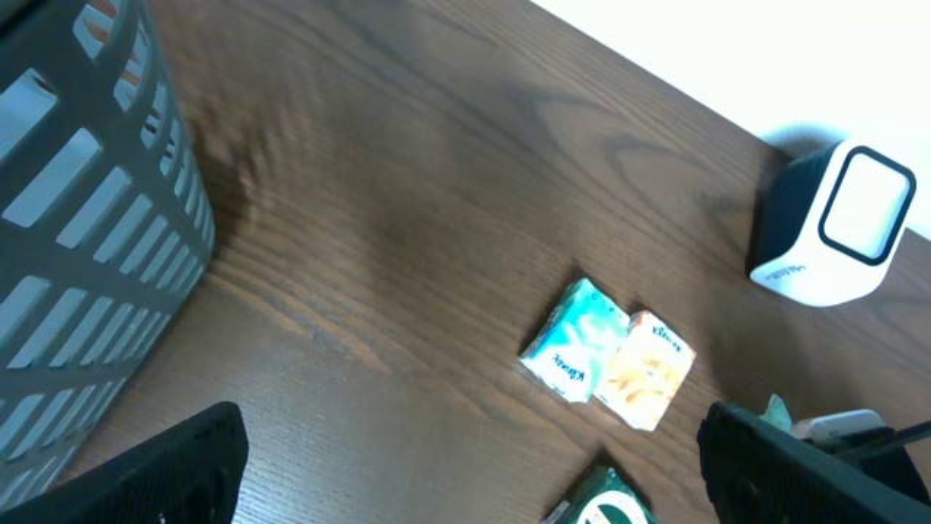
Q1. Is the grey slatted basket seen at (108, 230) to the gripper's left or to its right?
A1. left

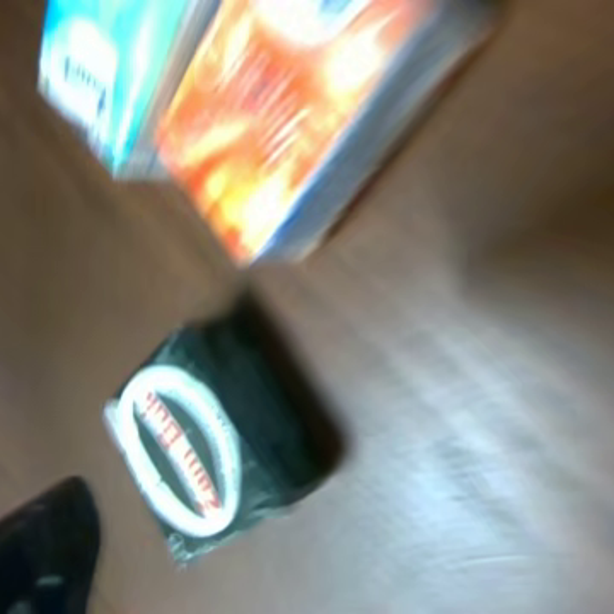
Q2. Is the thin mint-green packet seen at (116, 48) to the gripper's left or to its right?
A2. left

